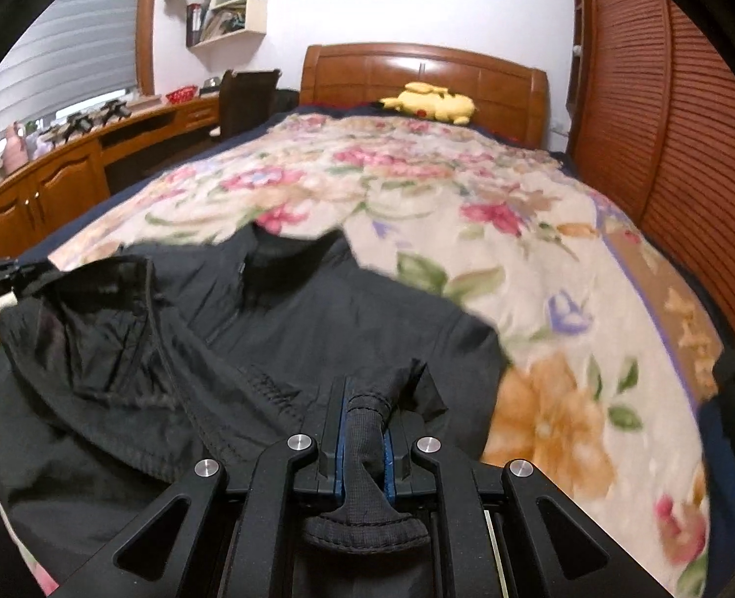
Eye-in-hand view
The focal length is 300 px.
Along the viewing direction, how far away is the surface at 397,65?
Answer: About 1.347 m from the camera.
Does the surface at 436,183 or the surface at 447,210 sit farther from the camera?
Answer: The surface at 436,183 is further.
What depth does the camera see the surface at 500,154 at?
Answer: Maybe 1.045 m.
depth of the surface at 560,413
Answer: Somewhere near 0.210 m.
What is the direct line distance between the surface at 560,413 and the surface at 500,154?
Answer: About 1.142 m, straight-line.
